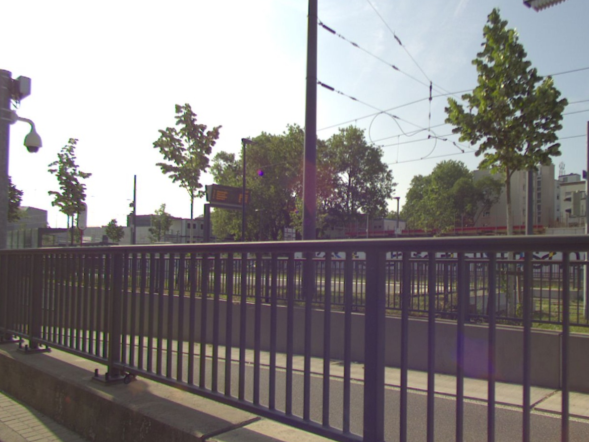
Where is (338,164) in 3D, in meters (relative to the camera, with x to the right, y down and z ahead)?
(6.12, -7.66, 69.17)

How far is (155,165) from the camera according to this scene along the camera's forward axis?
15.5 metres

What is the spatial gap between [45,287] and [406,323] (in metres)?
5.66

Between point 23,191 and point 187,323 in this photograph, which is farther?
point 23,191

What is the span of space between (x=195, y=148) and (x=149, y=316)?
17.1 feet

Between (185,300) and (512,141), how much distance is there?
8.82m

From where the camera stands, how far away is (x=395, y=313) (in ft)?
29.5

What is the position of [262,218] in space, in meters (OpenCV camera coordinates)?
(-4.17, -0.23, 65.42)

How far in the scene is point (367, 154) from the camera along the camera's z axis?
235ft

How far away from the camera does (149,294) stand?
14.6 meters

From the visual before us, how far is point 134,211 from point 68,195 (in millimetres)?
29957

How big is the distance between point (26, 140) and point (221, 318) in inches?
268

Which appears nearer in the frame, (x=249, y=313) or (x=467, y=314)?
(x=467, y=314)

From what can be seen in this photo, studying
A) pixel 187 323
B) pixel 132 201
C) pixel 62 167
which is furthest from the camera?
pixel 132 201

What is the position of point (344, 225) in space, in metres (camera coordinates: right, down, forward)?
(7.56, 0.67, 73.70)

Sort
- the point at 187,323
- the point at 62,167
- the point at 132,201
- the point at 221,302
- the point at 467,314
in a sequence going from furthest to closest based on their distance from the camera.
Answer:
the point at 132,201
the point at 62,167
the point at 187,323
the point at 221,302
the point at 467,314

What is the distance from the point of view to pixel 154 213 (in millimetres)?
48325

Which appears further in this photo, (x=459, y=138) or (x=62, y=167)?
(x=62, y=167)

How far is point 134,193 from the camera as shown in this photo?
52.2 m

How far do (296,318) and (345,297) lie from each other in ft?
5.70

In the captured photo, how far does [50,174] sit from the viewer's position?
74.9 ft

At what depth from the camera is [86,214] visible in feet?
85.5

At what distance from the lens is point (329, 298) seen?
9963mm
